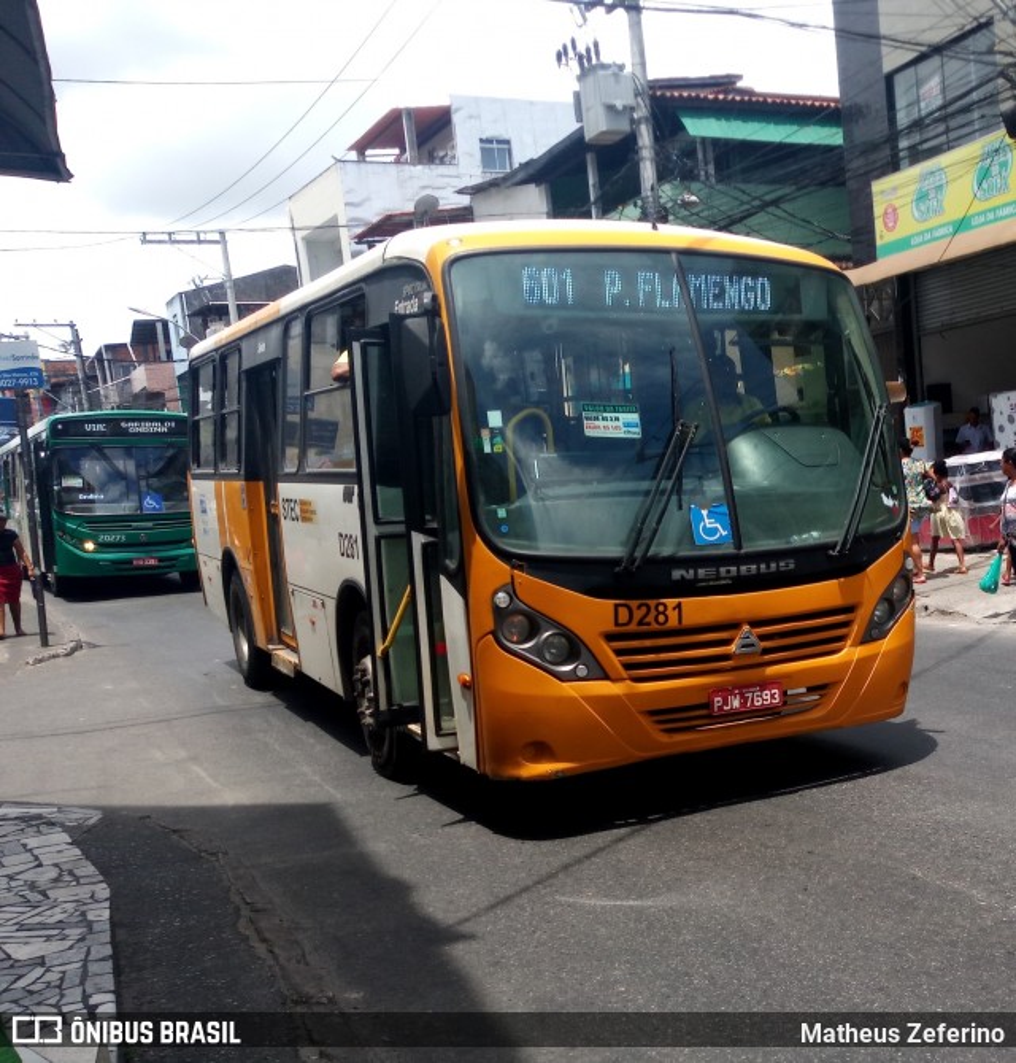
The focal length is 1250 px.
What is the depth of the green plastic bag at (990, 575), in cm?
1143.0
